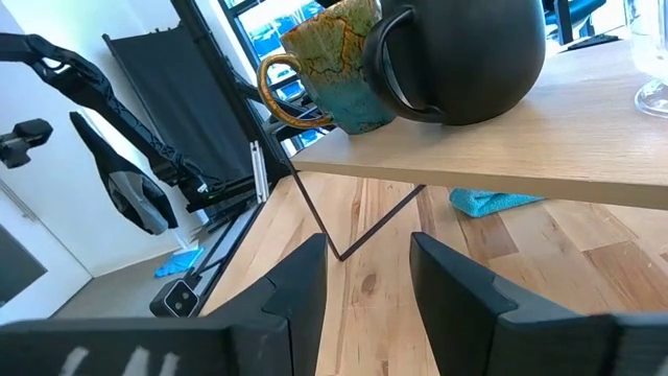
How far away from the viewer does the spot at (302,210) sit, in m? Answer: 0.62 metres
What is the depth value of the spot at (344,179), in m? Answer: 0.63 metres
Is the camera closer to the spot at (650,308) than to the spot at (150,64)? (Y/N) Answer: Y
